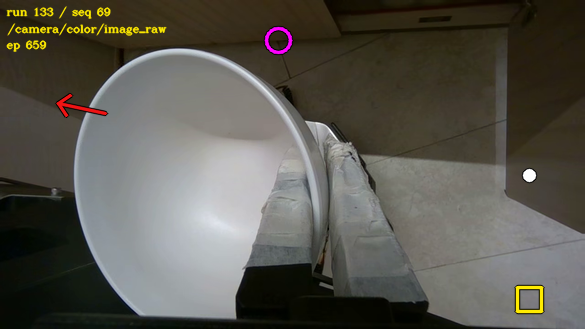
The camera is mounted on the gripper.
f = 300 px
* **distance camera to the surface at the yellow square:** 76.0 cm
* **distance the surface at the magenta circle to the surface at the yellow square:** 101.0 cm
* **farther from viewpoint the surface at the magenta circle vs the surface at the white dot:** The surface at the magenta circle
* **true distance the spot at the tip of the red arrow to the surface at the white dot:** 133.3 cm
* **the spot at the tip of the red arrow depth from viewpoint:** 97.1 cm
